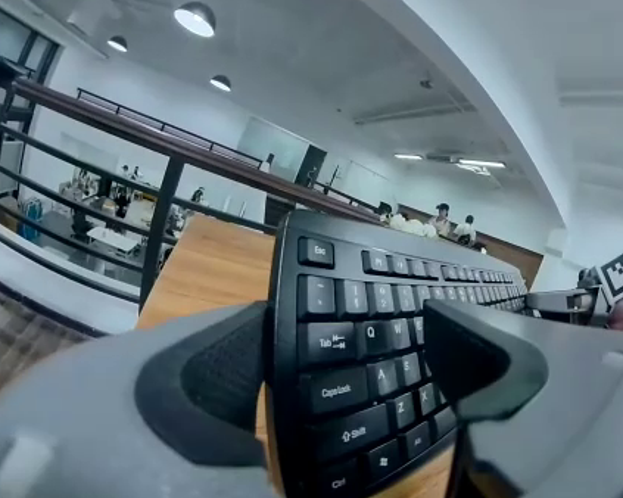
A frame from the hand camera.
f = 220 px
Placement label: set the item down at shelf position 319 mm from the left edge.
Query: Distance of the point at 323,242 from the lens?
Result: 0.110 m
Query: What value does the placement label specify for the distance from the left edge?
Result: 319 mm
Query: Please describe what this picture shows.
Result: A black computer keyboard stands tilted between the dark-tipped jaws of a gripper above a wooden surface, with a railing, ceiling lights and several people in a bright indoor space behind it.
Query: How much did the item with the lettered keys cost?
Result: The price cannot be determined from the photo.
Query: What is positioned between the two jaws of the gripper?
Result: A black keyboard is between the two jaws of the gripper.
